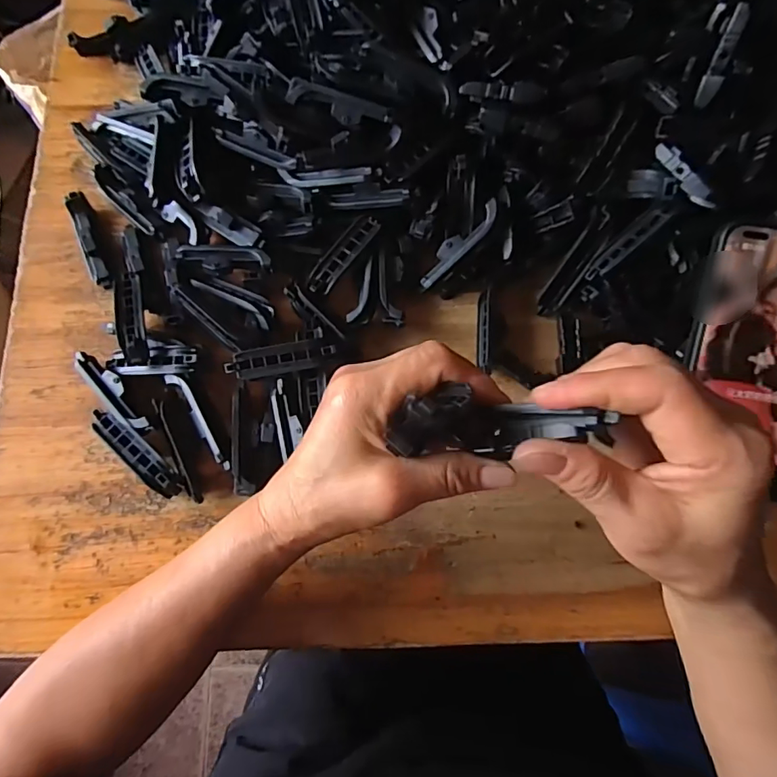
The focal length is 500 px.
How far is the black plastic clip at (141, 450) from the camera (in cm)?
31.8
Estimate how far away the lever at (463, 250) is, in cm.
34.0
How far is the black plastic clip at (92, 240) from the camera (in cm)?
36.4
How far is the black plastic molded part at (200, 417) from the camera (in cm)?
32.3
